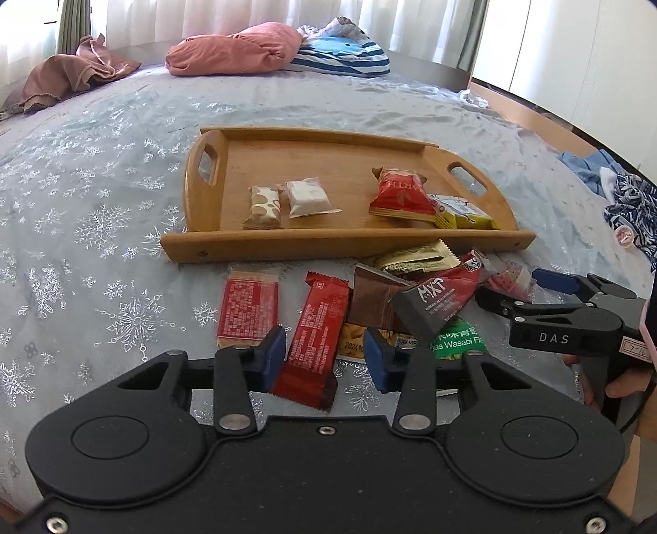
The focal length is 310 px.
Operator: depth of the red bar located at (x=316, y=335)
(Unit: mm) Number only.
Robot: 167
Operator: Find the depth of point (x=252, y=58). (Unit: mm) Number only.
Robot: 867
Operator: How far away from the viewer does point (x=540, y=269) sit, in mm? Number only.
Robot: 257
